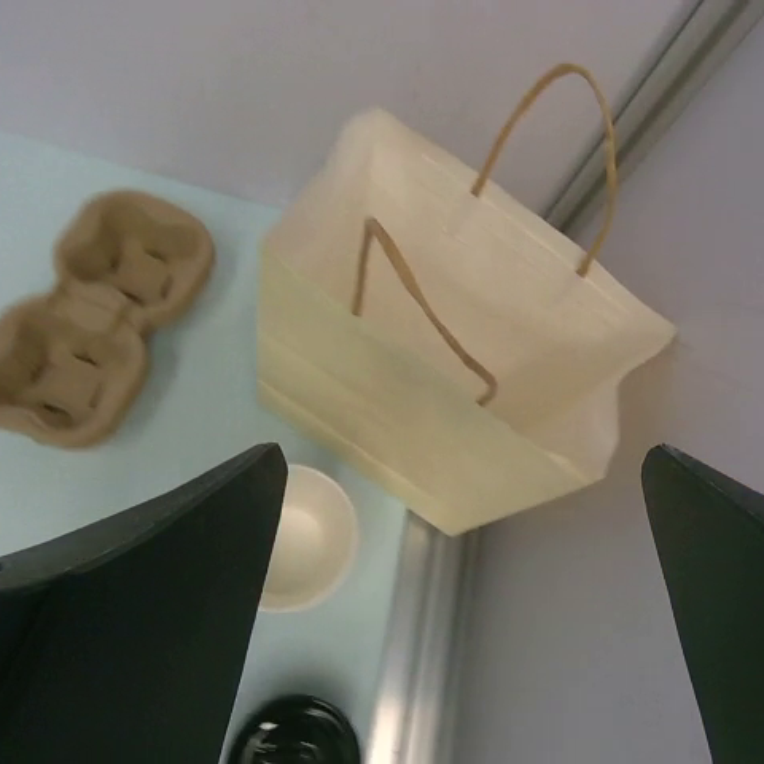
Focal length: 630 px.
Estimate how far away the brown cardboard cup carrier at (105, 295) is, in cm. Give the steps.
Real span ≈ 21.1 cm
Opposite edges: (16, 430), (168, 202)
Span in the image = sqrt((168 - 16)^2 + (430 - 202)^2) = 274 px
Distance from the camera = focal length * real span / span in the image = 630 * 21.1 / 274 = 48.5 cm
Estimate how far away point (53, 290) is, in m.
0.462
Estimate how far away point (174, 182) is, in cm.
58.1
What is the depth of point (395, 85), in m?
0.448
